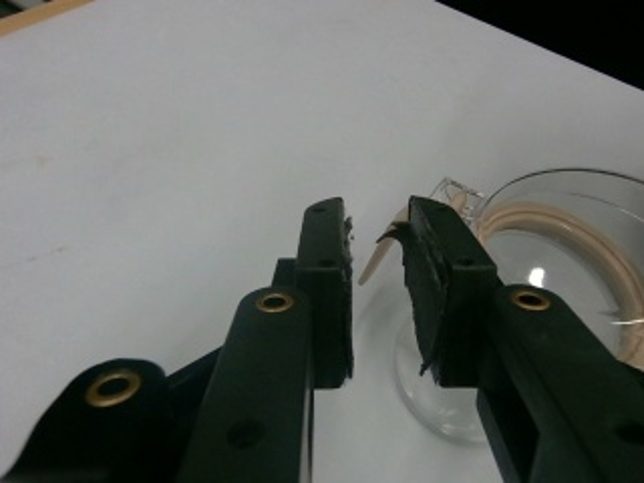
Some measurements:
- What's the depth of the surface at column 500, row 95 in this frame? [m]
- ~0.403m
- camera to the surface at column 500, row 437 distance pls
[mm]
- ~70mm
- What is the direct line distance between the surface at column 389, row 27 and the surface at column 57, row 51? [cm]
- ~30.4cm
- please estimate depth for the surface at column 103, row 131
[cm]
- ~30.0cm
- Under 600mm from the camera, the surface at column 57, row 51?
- Yes
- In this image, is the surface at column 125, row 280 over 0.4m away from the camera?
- No
